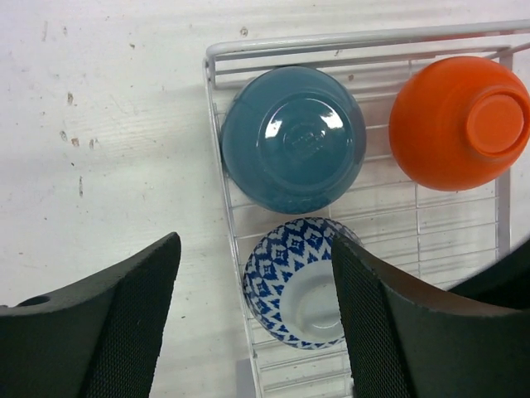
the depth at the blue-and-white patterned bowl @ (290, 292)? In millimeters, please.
238 mm
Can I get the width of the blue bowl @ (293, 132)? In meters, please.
0.105 m
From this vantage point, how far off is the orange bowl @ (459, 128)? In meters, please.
0.230 m
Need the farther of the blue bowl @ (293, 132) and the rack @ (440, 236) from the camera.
the rack
